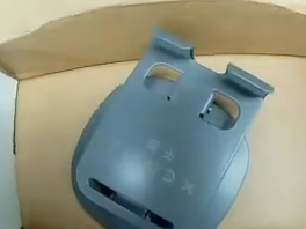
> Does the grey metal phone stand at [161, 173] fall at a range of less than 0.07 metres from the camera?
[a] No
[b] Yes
[a]
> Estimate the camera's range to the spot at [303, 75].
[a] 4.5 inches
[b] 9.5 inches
[a]
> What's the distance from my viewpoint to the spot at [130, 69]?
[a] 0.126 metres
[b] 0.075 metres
[a]
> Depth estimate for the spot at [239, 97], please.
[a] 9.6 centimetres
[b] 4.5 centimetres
[a]
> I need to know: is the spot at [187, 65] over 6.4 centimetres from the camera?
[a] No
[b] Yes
[b]
